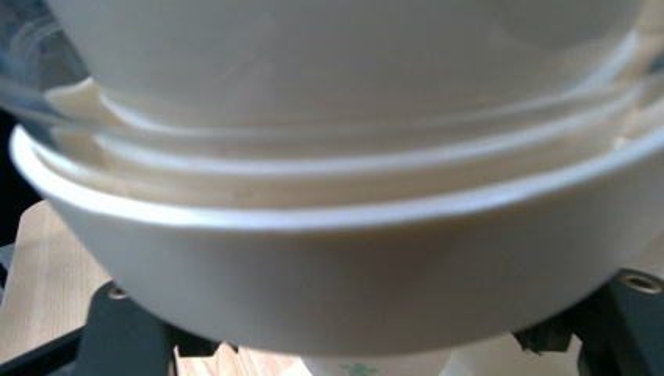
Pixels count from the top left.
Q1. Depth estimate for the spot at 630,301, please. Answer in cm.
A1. 6.0

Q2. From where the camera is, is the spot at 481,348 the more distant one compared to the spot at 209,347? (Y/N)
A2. Y

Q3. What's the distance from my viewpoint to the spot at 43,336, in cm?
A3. 23.6

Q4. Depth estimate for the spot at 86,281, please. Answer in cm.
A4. 27.4

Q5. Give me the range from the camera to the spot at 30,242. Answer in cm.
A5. 32.4

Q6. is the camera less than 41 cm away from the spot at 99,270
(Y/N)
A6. Y

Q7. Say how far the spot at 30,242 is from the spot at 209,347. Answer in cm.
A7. 36.2

